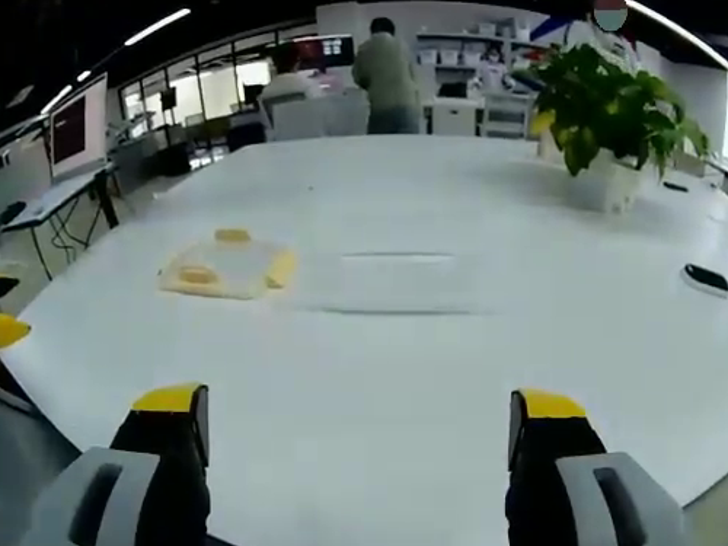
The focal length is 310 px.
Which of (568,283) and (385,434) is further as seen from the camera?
(568,283)

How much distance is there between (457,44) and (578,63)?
5419 mm

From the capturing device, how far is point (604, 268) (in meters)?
0.331

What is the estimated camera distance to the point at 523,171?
0.676 m

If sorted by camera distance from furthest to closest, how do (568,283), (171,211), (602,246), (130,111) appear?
(130,111), (171,211), (602,246), (568,283)

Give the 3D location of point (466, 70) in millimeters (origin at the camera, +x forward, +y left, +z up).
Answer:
(4323, -1830, 3482)

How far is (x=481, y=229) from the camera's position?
1.432ft

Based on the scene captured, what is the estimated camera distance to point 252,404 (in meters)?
0.224

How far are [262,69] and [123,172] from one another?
3288 millimetres

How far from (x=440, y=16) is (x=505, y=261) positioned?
19.439 feet

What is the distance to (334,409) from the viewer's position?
8.64 inches

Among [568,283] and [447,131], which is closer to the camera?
[568,283]

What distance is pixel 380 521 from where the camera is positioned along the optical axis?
14.5 centimetres

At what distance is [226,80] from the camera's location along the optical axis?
4.826 m

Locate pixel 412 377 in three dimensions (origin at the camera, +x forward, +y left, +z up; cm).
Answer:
(24.0, -4.0, -8.6)

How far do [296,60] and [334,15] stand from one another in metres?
4.020

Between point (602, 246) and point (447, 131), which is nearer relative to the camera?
point (602, 246)

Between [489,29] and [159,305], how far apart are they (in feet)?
20.395

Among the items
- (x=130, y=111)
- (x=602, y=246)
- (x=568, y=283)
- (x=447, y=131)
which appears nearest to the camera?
(x=568, y=283)

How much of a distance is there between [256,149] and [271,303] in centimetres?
98.6

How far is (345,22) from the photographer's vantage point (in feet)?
14.280

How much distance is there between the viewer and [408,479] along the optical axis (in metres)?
0.169

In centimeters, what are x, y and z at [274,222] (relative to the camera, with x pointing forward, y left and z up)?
(49.9, 15.0, 8.5)
